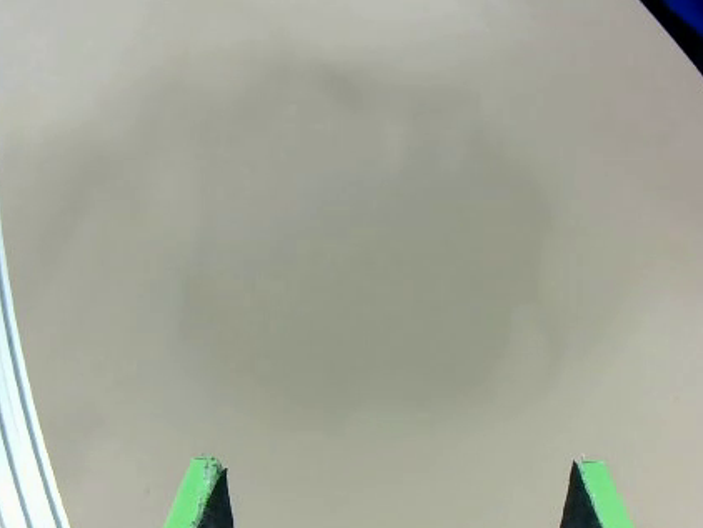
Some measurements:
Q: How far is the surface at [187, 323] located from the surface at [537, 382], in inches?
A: 8.8 inches
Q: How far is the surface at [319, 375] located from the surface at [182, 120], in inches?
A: 8.8 inches
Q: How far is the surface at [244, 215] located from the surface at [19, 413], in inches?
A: 11.9 inches
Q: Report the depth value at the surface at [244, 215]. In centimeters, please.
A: 40.6 centimeters
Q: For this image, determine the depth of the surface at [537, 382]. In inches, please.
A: 14.1 inches
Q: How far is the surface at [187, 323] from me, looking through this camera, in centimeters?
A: 37.5 centimeters
